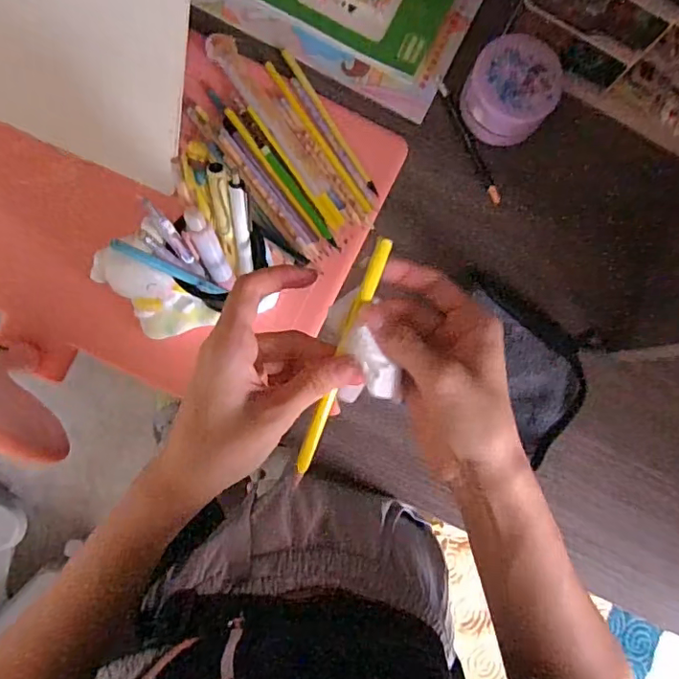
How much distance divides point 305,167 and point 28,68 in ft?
0.819

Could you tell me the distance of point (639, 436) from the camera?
1.719ft

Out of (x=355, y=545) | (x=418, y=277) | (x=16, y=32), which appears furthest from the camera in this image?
(x=16, y=32)

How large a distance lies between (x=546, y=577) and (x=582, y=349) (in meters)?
0.291

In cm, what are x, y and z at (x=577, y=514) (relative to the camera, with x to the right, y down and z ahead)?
(23.0, 17.0, 50.7)

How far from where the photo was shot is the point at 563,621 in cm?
28.2

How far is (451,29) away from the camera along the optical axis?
0.548m

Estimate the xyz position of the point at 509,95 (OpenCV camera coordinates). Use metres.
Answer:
(0.154, -0.218, 0.488)

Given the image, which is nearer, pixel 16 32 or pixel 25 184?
pixel 16 32

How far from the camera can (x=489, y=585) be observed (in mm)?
301

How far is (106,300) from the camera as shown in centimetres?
52.7

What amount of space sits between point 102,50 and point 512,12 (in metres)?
0.389

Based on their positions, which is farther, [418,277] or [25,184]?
[25,184]

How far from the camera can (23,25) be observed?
44.4cm

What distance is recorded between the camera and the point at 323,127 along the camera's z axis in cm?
52.5

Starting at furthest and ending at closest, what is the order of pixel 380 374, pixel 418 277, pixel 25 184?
pixel 25 184
pixel 418 277
pixel 380 374

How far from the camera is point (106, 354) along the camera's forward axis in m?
0.528

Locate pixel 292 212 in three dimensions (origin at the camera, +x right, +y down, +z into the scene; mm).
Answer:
(-44, -119, 506)

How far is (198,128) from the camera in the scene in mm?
509

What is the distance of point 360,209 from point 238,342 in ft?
0.985

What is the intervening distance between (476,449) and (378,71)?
424 millimetres

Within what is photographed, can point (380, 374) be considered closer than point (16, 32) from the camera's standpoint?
Yes

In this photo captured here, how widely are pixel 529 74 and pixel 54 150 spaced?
44.5 cm
